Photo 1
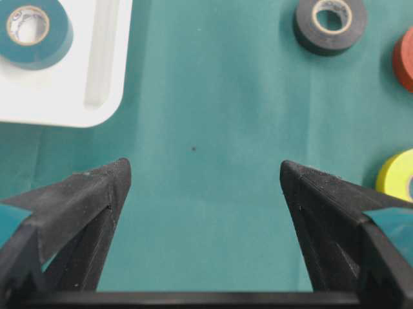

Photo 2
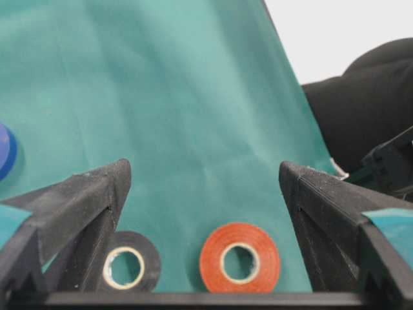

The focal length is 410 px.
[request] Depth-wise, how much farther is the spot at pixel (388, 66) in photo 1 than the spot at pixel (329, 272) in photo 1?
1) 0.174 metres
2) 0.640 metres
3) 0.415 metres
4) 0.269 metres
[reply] 4
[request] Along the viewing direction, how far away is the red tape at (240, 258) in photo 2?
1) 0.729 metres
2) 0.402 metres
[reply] 2
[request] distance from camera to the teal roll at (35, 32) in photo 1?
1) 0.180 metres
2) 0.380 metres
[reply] 2
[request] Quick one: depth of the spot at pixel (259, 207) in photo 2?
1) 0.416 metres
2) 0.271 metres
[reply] 1
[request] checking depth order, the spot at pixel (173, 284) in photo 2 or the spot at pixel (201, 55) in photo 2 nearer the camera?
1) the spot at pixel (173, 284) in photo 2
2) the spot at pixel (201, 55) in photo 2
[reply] 1
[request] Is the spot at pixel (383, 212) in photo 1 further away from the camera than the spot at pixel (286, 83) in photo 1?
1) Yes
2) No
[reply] 2
